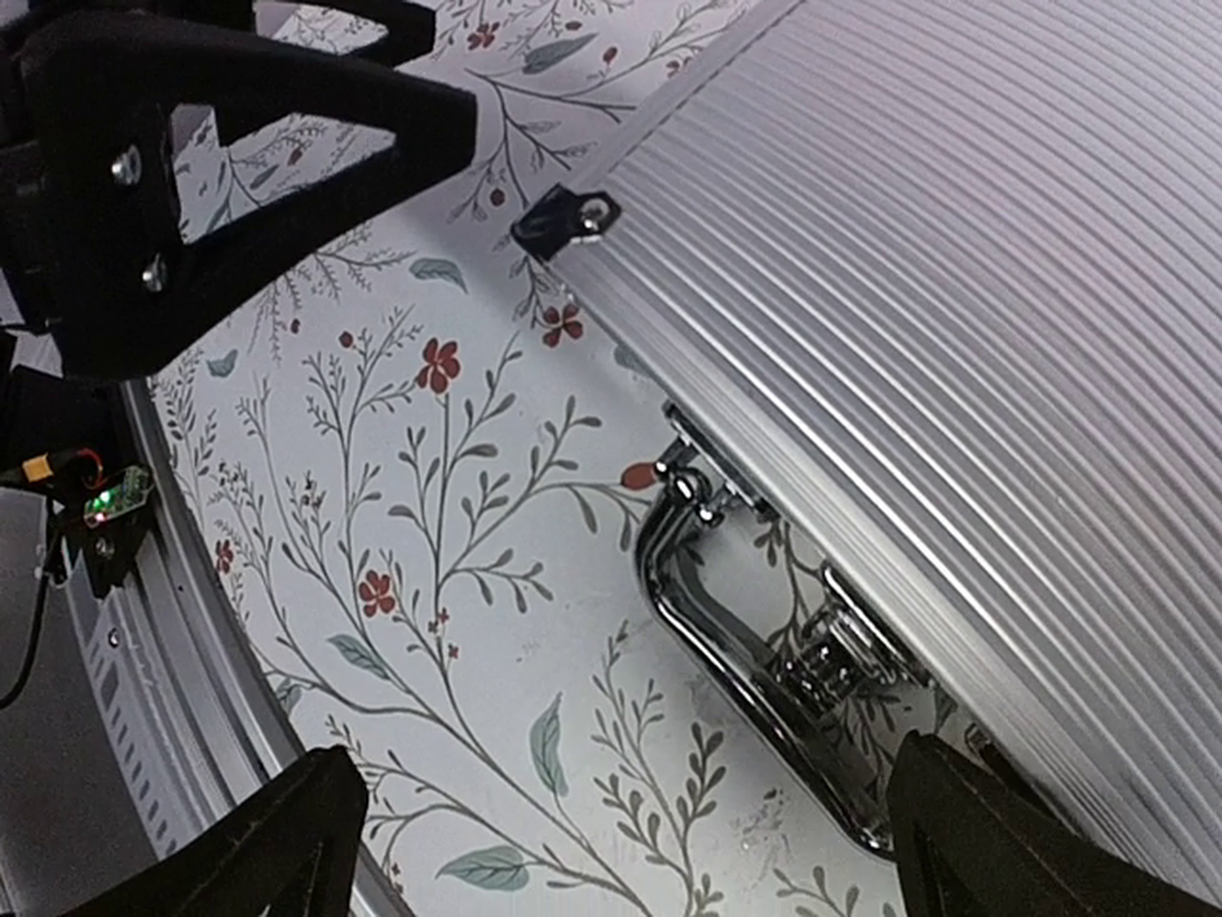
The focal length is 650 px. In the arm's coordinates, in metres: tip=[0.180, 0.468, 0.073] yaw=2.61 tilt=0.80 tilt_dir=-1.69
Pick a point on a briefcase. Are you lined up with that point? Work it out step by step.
Briefcase: pixel (905, 239)
Spot straight below the gripper: (721, 730)
Error right in the picture ≈ 0.054 m
Error up in the picture ≈ 0.084 m
Picture right, in the arm's axes = (cos(yaw), sin(yaw)) = (cos(2.61), sin(2.61)) = (-0.862, 0.507)
Picture up, in the arm's axes = (-sin(yaw), cos(yaw)) = (-0.507, -0.862)
Move = error right × picture right + error up × picture up = 0.054 × (-0.862, 0.507) + 0.084 × (-0.507, -0.862) = (-0.089, -0.045) m
New position = tip + move = (0.180, 0.468) + (-0.089, -0.045) = (0.091, 0.423) m
Distance to move = √((-0.089)² + (-0.045)²) = 0.100 m
Lined up (within 0.02 m)? 0.100 ≥ 0.02, so no
